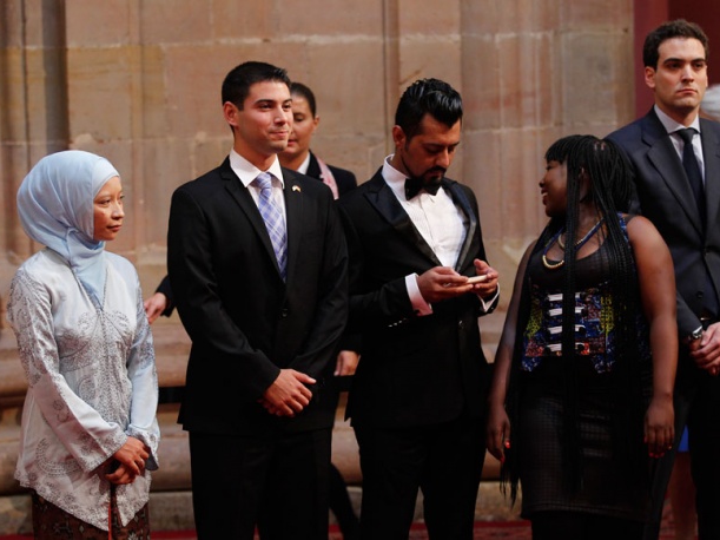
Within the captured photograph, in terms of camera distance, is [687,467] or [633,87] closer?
[687,467]

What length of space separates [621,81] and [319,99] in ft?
5.02

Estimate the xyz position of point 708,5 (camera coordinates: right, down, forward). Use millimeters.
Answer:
(1976, -1499, 13483)

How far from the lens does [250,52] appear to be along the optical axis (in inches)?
461

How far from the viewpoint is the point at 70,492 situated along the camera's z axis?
284 inches

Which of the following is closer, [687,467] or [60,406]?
[60,406]

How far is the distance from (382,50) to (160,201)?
1.32 meters

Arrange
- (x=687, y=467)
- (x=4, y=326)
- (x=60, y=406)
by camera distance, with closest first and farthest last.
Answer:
(x=60, y=406), (x=687, y=467), (x=4, y=326)

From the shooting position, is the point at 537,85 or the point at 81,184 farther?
the point at 537,85

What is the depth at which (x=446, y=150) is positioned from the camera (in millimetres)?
8096

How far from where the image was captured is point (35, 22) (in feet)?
38.3

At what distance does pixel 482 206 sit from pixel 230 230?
4.26 meters

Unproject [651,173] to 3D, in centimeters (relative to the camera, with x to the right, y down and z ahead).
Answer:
(104, -34, 848)

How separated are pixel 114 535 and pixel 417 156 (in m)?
1.72

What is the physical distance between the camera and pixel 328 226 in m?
7.99

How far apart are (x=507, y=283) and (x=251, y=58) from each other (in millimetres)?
1676

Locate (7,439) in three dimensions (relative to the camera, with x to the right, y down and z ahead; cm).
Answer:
(-168, 80, 1131)

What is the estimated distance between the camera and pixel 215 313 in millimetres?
7526

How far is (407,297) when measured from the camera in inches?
310

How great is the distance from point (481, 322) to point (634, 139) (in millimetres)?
3050

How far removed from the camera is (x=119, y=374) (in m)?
7.46

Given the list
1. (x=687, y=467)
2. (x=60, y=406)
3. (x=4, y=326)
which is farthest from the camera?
(x=4, y=326)

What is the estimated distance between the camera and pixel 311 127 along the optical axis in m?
10.4
